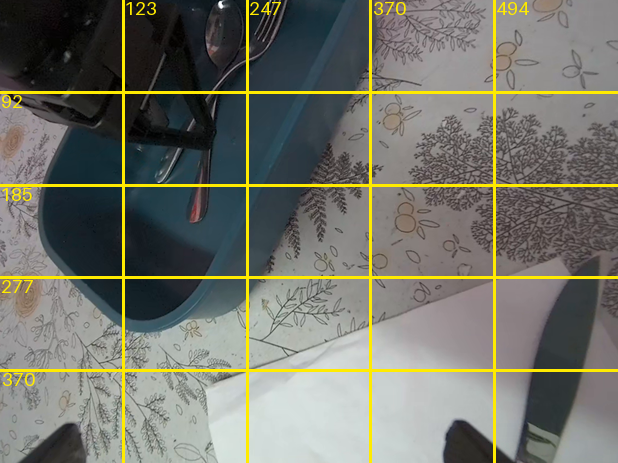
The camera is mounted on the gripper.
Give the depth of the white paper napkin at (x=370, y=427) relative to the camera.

The camera is 18.5 cm from the white paper napkin at (x=370, y=427).

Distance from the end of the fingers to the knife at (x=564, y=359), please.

That's about 14.4 cm.

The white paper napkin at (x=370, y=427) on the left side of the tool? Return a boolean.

false

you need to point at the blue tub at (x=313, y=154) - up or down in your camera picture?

Up in the wrist-cam view.

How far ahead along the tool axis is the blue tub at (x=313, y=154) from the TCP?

Around 14.5 cm to go.

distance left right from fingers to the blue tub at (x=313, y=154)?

Looks like 3.0 cm to the right.

